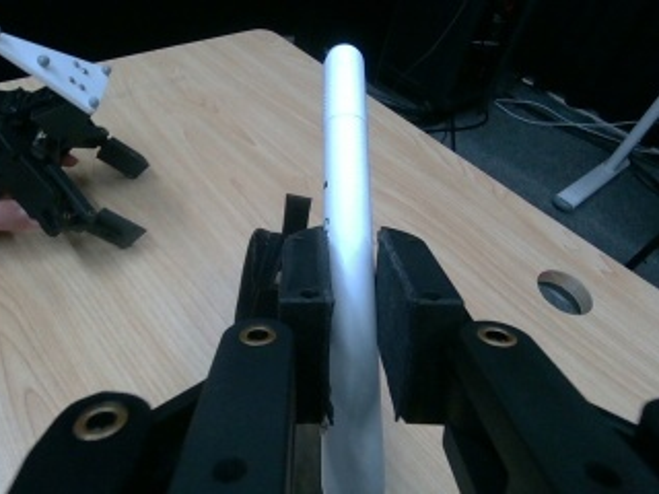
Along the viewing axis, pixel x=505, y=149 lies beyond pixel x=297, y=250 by 166.6 centimetres.
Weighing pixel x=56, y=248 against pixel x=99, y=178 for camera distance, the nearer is pixel x=56, y=248.
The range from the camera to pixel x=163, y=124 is 47.8 centimetres.
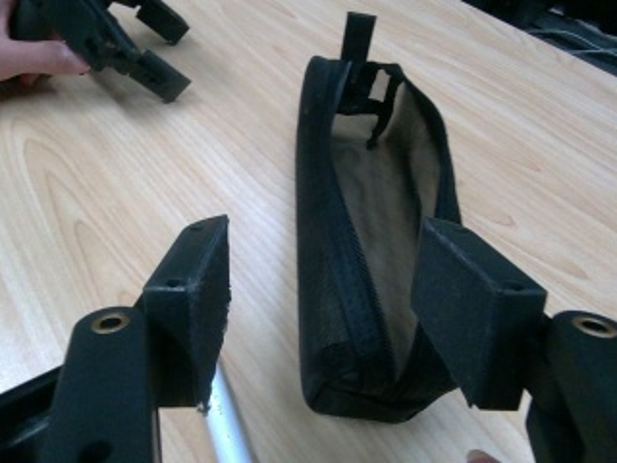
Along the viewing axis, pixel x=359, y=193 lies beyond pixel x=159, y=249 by 4.4 centimetres.
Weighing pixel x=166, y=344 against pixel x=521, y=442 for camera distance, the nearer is pixel x=166, y=344.
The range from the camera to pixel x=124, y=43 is 26.9 centimetres.
